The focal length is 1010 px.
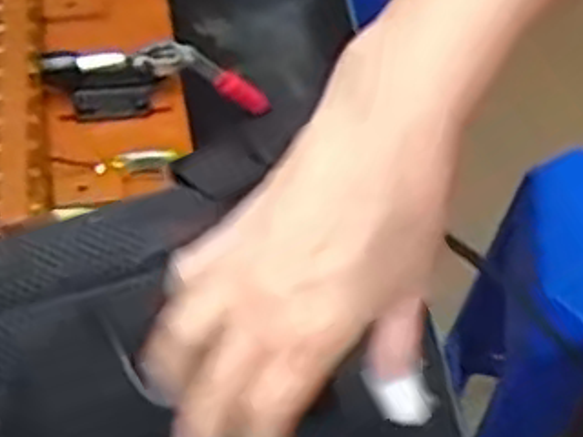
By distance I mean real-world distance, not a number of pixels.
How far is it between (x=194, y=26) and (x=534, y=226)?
0.366 metres

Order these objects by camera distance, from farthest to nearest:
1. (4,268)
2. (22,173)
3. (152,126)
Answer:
(152,126), (22,173), (4,268)

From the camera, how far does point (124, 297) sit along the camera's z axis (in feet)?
1.530

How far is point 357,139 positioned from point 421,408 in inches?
4.32

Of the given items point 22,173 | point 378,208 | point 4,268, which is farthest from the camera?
point 22,173

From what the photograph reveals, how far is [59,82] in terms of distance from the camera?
661mm

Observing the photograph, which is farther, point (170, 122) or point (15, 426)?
point (170, 122)

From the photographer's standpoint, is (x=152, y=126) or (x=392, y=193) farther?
(x=152, y=126)

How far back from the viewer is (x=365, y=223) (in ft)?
1.141

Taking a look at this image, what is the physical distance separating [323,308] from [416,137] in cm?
6.7

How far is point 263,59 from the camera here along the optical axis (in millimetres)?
770

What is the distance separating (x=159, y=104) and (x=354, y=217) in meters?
0.355

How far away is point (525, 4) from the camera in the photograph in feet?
1.182

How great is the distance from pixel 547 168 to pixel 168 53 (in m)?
0.432

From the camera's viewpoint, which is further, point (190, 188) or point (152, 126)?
point (152, 126)

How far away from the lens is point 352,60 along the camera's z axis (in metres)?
0.366

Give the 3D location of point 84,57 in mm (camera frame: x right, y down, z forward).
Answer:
(-134, -104, 662)

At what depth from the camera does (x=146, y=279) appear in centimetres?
46.9

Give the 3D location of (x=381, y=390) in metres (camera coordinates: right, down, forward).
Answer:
(0.035, 0.067, 0.392)

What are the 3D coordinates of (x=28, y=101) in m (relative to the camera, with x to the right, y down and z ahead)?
(-0.163, -0.073, 0.628)

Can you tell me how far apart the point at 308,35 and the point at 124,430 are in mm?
381

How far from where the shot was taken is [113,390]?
1.565 feet

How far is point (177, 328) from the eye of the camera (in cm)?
38.7
